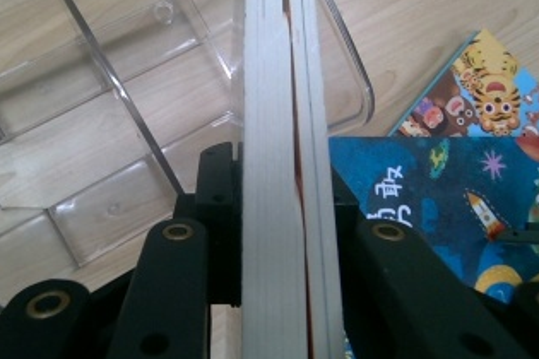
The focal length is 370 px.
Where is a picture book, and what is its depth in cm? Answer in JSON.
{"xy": [485, 100], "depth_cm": 28.8}
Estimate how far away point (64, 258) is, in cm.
25.3
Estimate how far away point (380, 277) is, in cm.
6.4
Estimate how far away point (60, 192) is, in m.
0.256
